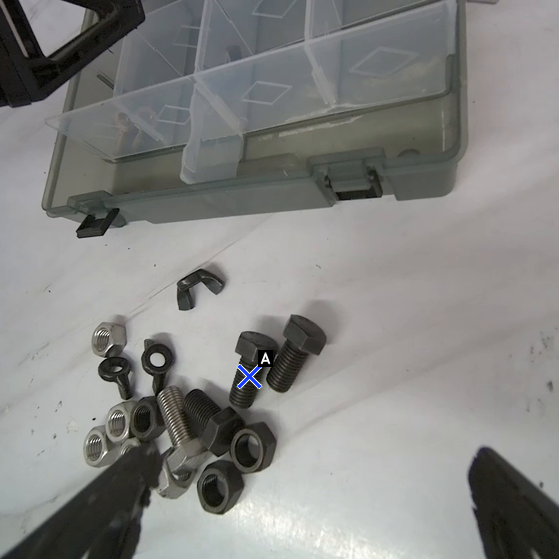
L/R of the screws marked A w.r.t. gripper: left
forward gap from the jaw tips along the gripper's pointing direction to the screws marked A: 8.9cm
